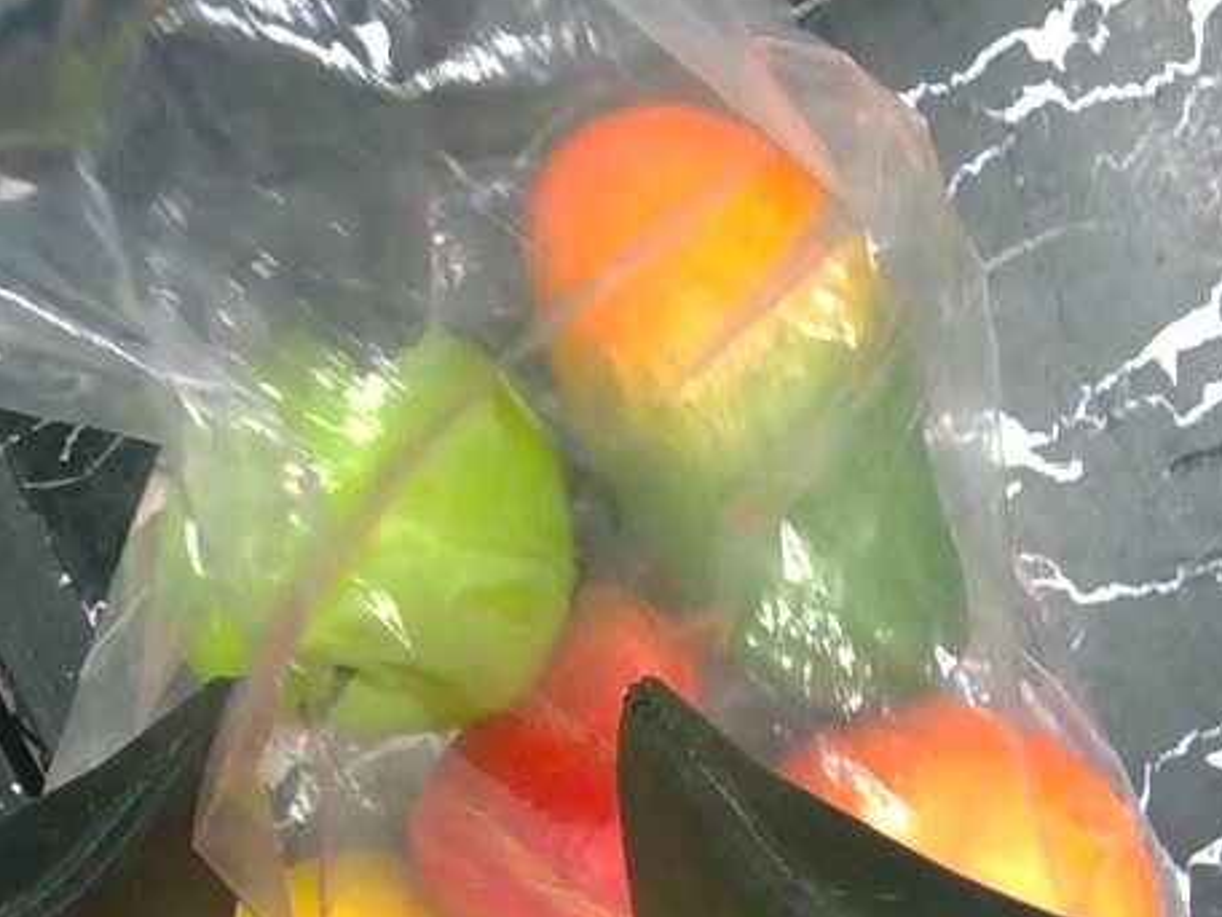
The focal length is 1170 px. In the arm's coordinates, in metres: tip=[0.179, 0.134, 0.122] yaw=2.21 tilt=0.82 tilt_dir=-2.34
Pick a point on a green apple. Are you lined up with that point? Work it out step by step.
Green apple: at (432, 623)
Spot straight below the gripper: (486, 639)
Error right in the picture ≈ -0.009 m
Error up in the picture ≈ 0.003 m
Picture right, in the arm's axes = (cos(yaw), sin(yaw)) = (cos(2.21), sin(2.21)) = (-0.597, 0.803)
Picture up, in the arm's axes = (-sin(yaw), cos(yaw)) = (-0.803, -0.597)
Move = error right × picture right + error up × picture up = -0.009 × (-0.597, 0.803) + 0.003 × (-0.803, -0.597) = (0.003, -0.009) m
Goal = tip + move = (0.179, 0.134) + (0.003, -0.009) = (0.182, 0.125) m
Distance to move = √(0.003² + (-0.009)²) = 0.009 m
Lined up (within 0.02 m)? 0.009 < 0.02, so yes
